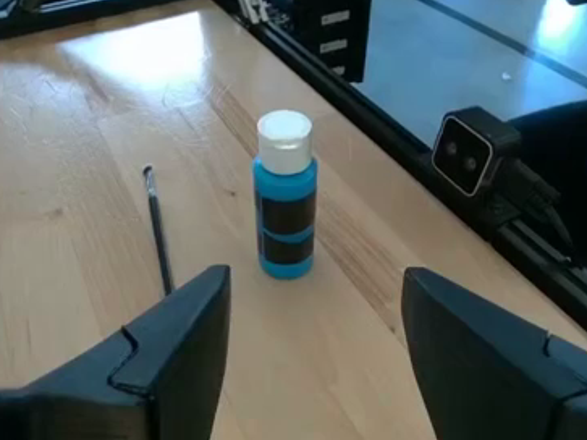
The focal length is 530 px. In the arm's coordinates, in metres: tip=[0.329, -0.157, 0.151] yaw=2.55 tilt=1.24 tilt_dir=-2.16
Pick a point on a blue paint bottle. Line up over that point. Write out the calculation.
Blue paint bottle: pixel (285, 162)
Spot straight below the gripper: below the picture
Error right in the picture: about -0.003 m
Error up in the picture: about 0.137 m
Picture right, in the arm's axes = (cos(yaw), sin(yaw)) = (cos(2.55), sin(2.55)) = (-0.830, 0.558)
Picture up, in the arm's axes = (-sin(yaw), cos(yaw)) = (-0.558, -0.830)
Move = error right * picture right + error up * picture up = -0.003 * (-0.830, 0.558) + 0.137 * (-0.558, -0.830) = (-0.074, -0.115) m
New position = tip + move = (0.329, -0.157) + (-0.074, -0.115) = (0.255, -0.272) m
Distance to move = sqrt((-0.074)^2 + (-0.115)^2) = 0.137 m
Lined up before moving (within 0.02 m)? 0.137 >= 0.02, so no
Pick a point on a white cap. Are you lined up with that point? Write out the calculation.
White cap: pixel (285, 126)
Spot straight below the gripper: below the picture
Error right in the picture: about -0.003 m
Error up in the picture: about 0.148 m
Picture right, in the arm's axes = (cos(yaw), sin(yaw)) = (cos(2.55), sin(2.55)) = (-0.830, 0.558)
Picture up, in the arm's axes = (-sin(yaw), cos(yaw)) = (-0.558, -0.830)
Move = error right * picture right + error up * picture up = -0.003 * (-0.830, 0.558) + 0.148 * (-0.558, -0.830) = (-0.080, -0.125) m
New position = tip + move = (0.329, -0.157) + (-0.080, -0.125) = (0.249, -0.282) m
Distance to move = sqrt((-0.080)^2 + (-0.125)^2) = 0.148 m
Lined up (within 0.02 m)? 0.148 >= 0.02, so no
